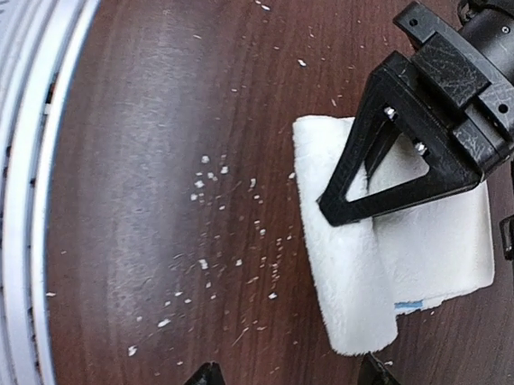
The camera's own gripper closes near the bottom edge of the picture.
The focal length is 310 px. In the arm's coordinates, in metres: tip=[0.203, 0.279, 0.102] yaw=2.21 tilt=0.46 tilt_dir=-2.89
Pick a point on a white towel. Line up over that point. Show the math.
White towel: pixel (406, 261)
Going straight down, the gripper lands at: (264, 306)
Error right in the image ≈ 0.085 m
Error up in the image ≈ 0.026 m
Image right, in the arm's axes = (cos(yaw), sin(yaw)) = (cos(2.21), sin(2.21)) = (-0.597, 0.803)
Image up, in the arm's axes = (-sin(yaw), cos(yaw)) = (-0.803, -0.597)
Move = error right · image right + error up · image up = 0.085 · (-0.597, 0.803) + 0.026 · (-0.803, -0.597) = (-0.072, 0.053) m
Target = tip + move = (0.203, 0.279) + (-0.072, 0.053) = (0.131, 0.332) m
Length of the move = √((-0.072)² + 0.053²) = 0.089 m
Already lined up (within 0.02 m)? 0.089 ≥ 0.02, so no
